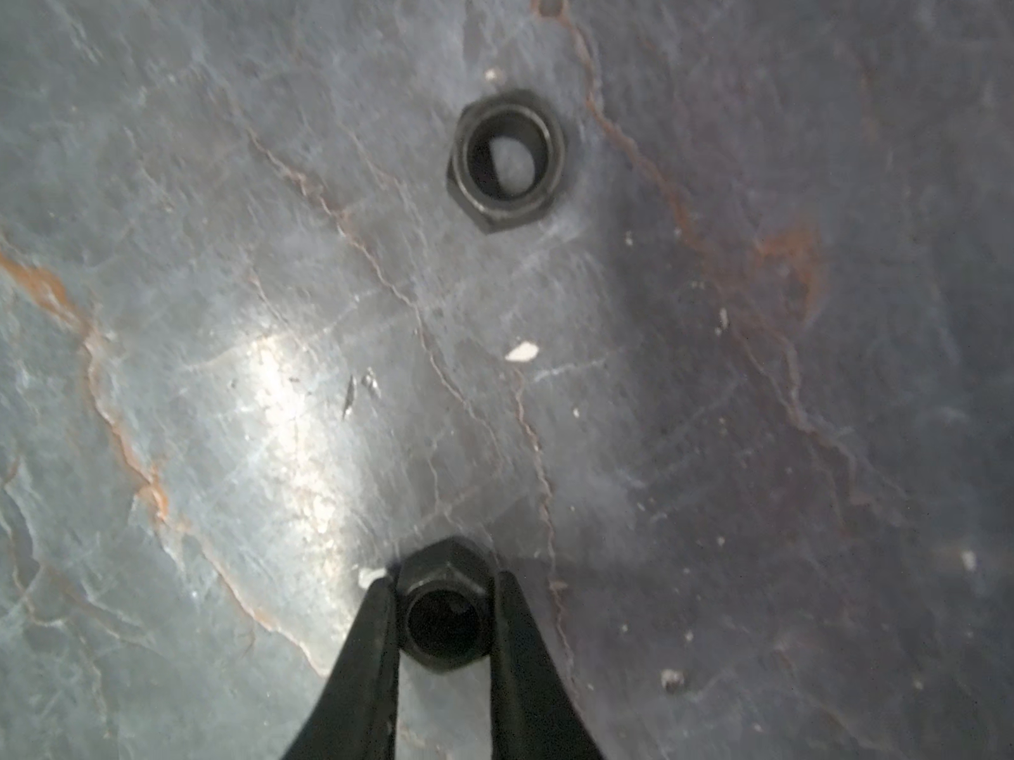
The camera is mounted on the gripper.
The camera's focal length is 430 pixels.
### Determine the physical width of the black nut at (511, 114). (in centimeters)
2.2

### How far away from the viewer does the black nut at (511, 114) sit? (in centimeters)
7.8

